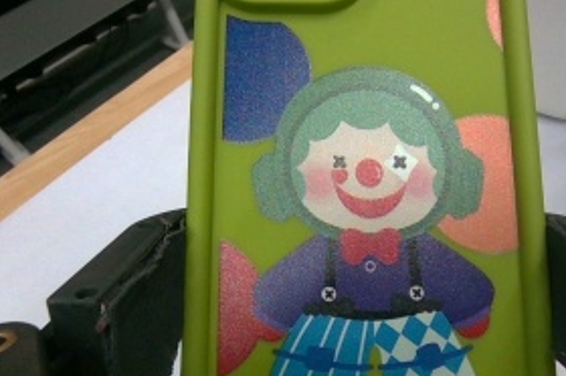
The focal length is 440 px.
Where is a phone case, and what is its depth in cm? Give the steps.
Location: (366, 358)
Edge pixels: (189, 222), (542, 222)
Size in pixels = 542 - 189 = 353 px
Real size ≈ 6.3 cm
Distance = focal length × real size / size in pixels = 440 × 6.3 / 353 = 7.9 cm
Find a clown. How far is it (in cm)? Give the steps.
Location: (370, 172)
Edge pixels: (368, 67), (374, 370)
Size in pixels = √((374 - 368)² + (370 - 67)²) = 303 px
Real size ≈ 5.5 cm
Distance = focal length × real size / size in pixels = 440 × 5.5 / 303 = 8.0 cm
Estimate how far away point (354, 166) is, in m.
0.08
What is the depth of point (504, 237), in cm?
7.8
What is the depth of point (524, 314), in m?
0.08
